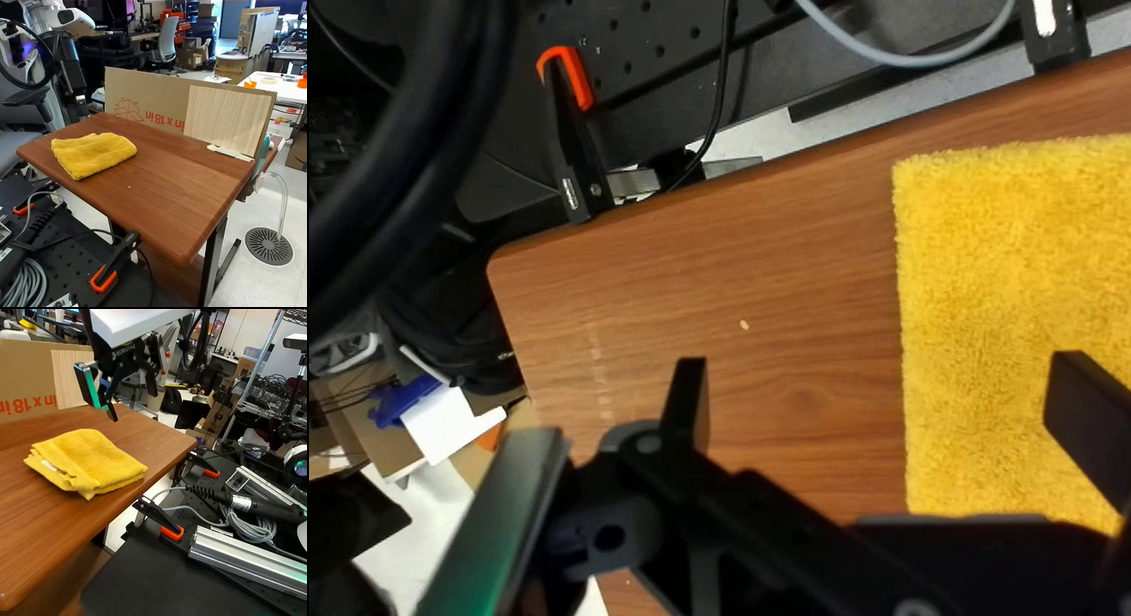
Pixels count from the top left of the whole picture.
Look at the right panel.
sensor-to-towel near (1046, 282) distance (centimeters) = 25.4
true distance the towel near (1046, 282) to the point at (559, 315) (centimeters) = 29.6
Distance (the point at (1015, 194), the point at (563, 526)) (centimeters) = 22.3
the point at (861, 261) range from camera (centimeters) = 30.3
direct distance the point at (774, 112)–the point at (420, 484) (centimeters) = 189.8
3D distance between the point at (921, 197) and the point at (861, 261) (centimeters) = 4.7
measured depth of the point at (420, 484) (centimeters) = 190.3
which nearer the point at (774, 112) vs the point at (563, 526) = point at (563, 526)
